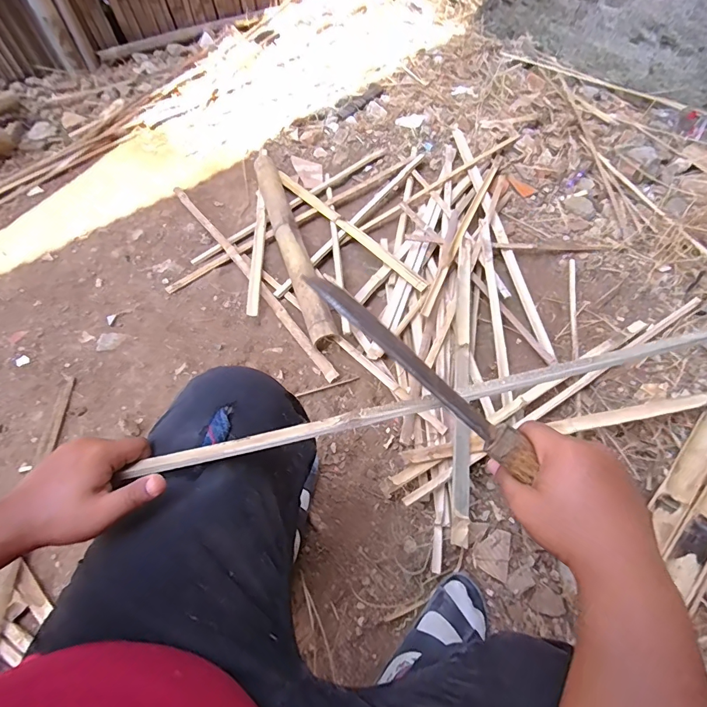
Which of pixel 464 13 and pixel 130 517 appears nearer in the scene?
pixel 130 517

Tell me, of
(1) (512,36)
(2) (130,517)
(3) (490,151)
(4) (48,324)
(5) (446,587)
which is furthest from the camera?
(1) (512,36)

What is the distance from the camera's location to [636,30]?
157.0 cm

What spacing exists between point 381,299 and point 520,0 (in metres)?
1.726

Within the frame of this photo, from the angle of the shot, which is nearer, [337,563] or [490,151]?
[337,563]

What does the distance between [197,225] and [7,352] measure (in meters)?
0.604

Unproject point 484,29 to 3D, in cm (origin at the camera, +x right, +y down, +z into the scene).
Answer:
(61.3, -151.8, 194.5)

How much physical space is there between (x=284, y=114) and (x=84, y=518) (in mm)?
1648

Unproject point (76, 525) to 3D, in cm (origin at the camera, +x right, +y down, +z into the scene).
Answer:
(-23.6, 14.6, 35.3)

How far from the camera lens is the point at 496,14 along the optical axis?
1.911 m

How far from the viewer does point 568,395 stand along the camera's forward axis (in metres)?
0.911

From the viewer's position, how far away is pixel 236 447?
1.272ft

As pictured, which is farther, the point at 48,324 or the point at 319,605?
the point at 48,324

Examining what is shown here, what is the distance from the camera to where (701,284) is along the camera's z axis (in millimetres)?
1086

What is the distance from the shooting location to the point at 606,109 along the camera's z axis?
157.8 centimetres

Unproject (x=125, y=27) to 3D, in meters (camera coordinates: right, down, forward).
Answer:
(-1.102, -1.576, 2.009)

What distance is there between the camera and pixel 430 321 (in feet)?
3.284

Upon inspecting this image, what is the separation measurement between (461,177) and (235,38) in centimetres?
154.4

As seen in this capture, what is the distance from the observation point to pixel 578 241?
1.203 metres

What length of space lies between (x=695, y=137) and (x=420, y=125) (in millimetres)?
966

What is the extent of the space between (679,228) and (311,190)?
108.1cm

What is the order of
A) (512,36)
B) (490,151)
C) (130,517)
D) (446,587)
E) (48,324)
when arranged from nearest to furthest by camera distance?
1. (130,517)
2. (446,587)
3. (48,324)
4. (490,151)
5. (512,36)

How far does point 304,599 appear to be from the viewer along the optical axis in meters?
0.729
